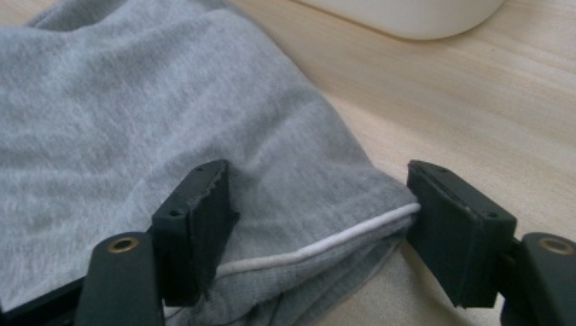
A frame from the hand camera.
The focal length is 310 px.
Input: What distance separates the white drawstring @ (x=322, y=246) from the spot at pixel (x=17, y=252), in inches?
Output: 3.9
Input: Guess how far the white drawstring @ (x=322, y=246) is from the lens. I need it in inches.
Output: 3.2
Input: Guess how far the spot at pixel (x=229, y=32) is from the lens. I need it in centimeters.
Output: 12.7
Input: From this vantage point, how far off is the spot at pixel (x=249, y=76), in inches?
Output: 4.3
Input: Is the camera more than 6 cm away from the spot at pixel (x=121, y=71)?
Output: Yes.
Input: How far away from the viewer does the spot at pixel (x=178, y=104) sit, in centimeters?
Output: 11.8
